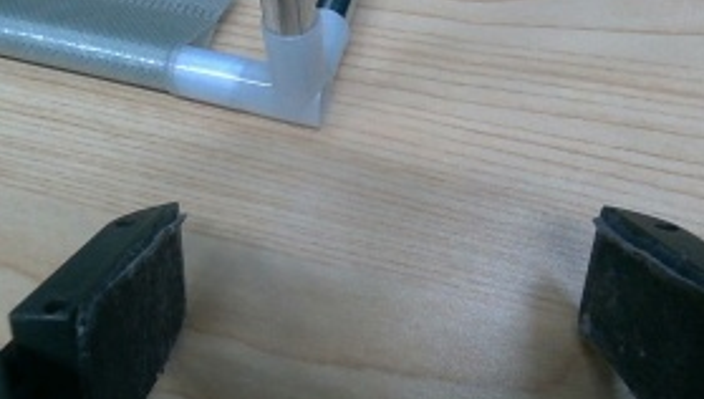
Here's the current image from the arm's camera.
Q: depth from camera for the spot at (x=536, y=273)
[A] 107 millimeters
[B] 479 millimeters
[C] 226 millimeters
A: A
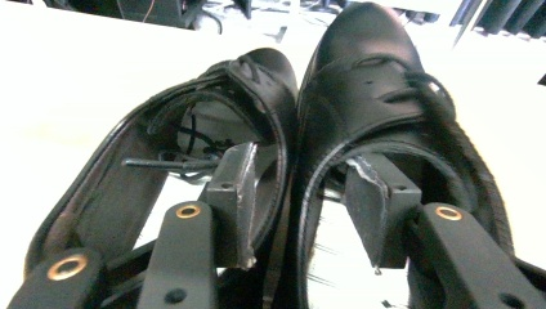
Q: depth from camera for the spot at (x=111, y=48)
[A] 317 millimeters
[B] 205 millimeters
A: A
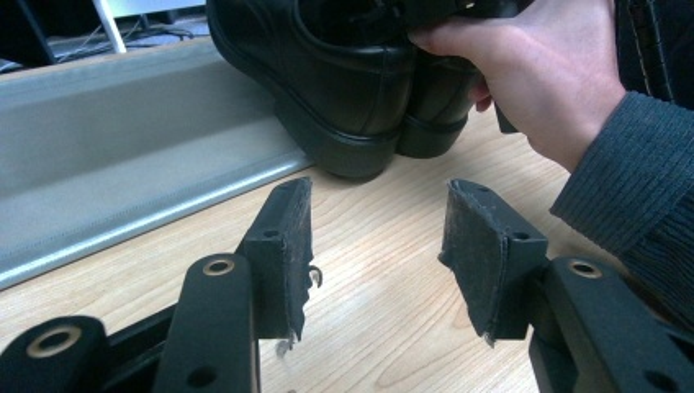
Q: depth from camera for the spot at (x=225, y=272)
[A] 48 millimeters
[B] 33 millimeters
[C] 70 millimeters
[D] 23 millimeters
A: C
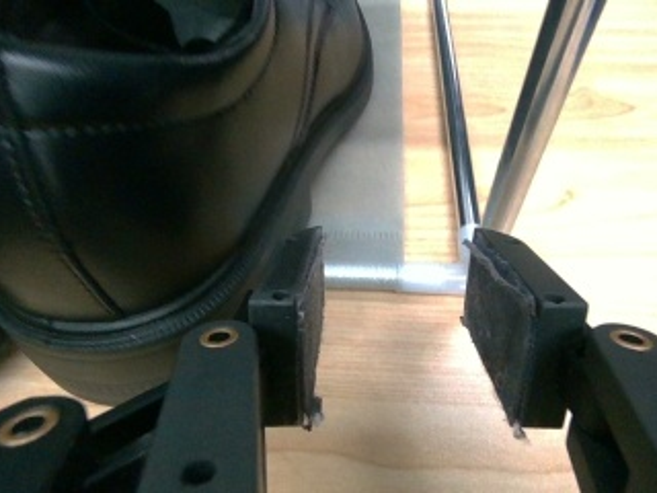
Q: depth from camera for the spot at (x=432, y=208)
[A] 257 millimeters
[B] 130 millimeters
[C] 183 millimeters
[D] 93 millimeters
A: C
